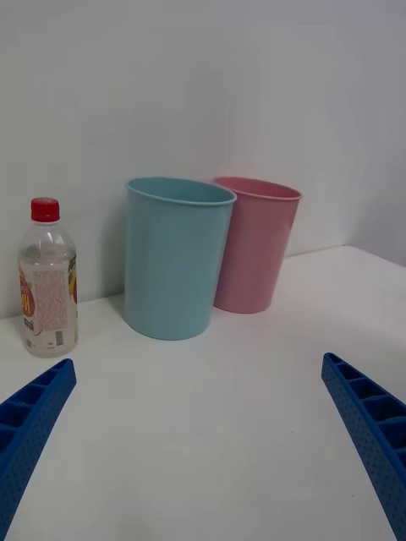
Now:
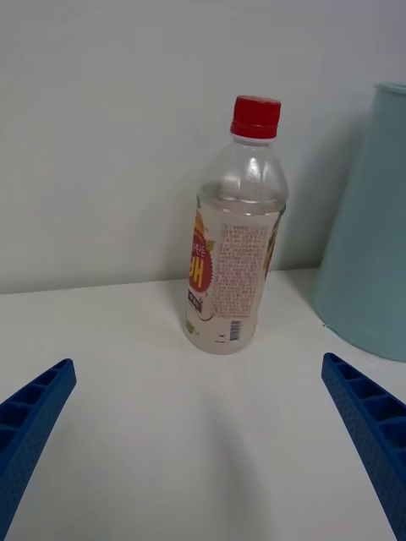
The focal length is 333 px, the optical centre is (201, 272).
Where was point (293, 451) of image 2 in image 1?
[94, 396]
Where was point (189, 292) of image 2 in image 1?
[24, 318]
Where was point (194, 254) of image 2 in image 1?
[22, 293]
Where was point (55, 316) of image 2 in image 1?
out of view
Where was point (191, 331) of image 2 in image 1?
[30, 345]
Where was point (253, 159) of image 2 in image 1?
[48, 233]
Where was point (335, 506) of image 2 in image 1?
[113, 414]
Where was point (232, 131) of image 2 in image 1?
[32, 219]
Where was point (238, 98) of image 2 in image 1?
[32, 202]
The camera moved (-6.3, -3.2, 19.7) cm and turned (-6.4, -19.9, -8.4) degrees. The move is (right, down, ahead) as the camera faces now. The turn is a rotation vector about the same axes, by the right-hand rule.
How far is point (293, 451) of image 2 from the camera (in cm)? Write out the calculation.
In image 1: (94, 396)
Lens distortion: small
Corrected for the turn = (94, 396) rotated by (6.4, 19.9, 8.4) degrees = (202, 342)
Shift in y = 342 − 451 = -109 px
Pixels from centre = 342 − 272 = 70 px
Depth = (focal length × move down − pixels from centre × move ahead) ÷ shift = (333 × (-3.2) − 70 × 19.7) ÷ (-109) = (-1065.6 − 1379) ÷ (-109) = -2444.6 ÷ (-109) = 22.4 cm
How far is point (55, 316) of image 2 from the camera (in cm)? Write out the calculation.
In image 1: out of view, so can't triangulate
Estimated depth ≈ 32.7 cm
